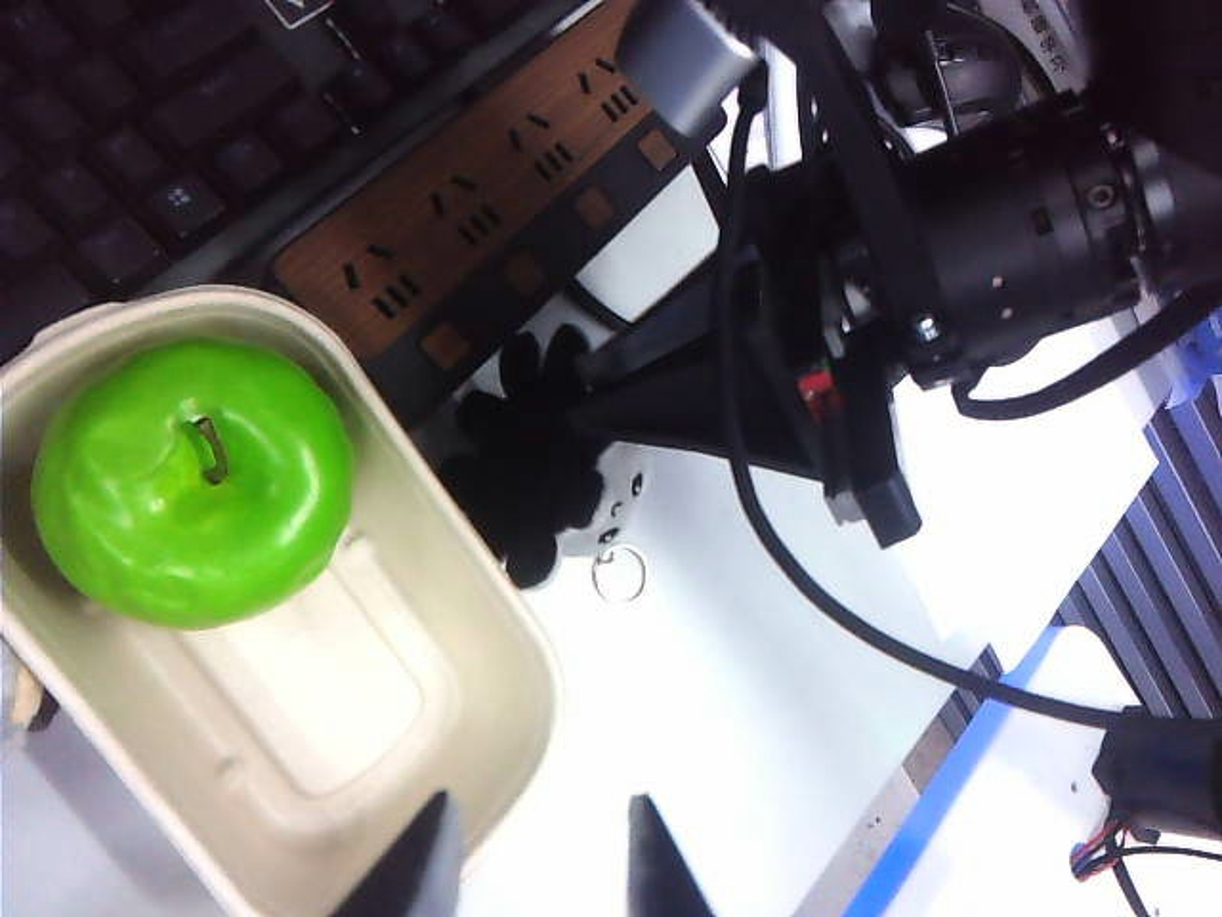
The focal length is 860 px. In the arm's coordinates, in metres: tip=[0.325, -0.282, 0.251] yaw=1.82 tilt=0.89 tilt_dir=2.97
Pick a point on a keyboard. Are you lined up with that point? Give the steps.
Keyboard: pixel (153, 136)
Going straight down, the gripper lands at: (286, 741)
Error right in the image ~ -0.065 m
Error up in the image ~ 0.168 m
Image right, in the arm's axes = (cos(yaw), sin(yaw)) = (cos(1.82), sin(1.82)) = (-0.247, 0.969)
Image up, in the arm's axes = (-sin(yaw), cos(yaw)) = (-0.969, -0.247)
Move = error right * image right + error up * image up = -0.065 * (-0.247, 0.969) + 0.168 * (-0.969, -0.247) = (-0.147, -0.104) m
Goal = tip + move = (0.325, -0.282) + (-0.147, -0.104) = (0.178, -0.386) m
Distance to move = sqrt((-0.147)**2 + (-0.104)**2) = 0.180 m
Lined up (within 0.02 m)? 0.180 >= 0.02, so no
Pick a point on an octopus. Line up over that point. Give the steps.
Octopus: pixel (535, 478)
Going straight down, the gripper lands at: (286, 741)
Error right in the image ~ 0.062 m
Error up in the image ~ 0.086 m
Image right, in the arm's axes = (cos(yaw), sin(yaw)) = (cos(1.82), sin(1.82)) = (-0.247, 0.969)
Image up, in the arm's axes = (-sin(yaw), cos(yaw)) = (-0.969, -0.247)
Move = error right * image right + error up * image up = 0.062 * (-0.247, 0.969) + 0.086 * (-0.969, -0.247) = (-0.099, 0.039) m
Goal = tip + move = (0.325, -0.282) + (-0.099, 0.039) = (0.226, -0.243) m
Distance to move = sqrt((-0.099)**2 + 0.039**2) = 0.106 m
Already lined up (within 0.02 m)? 0.106 >= 0.02, so no
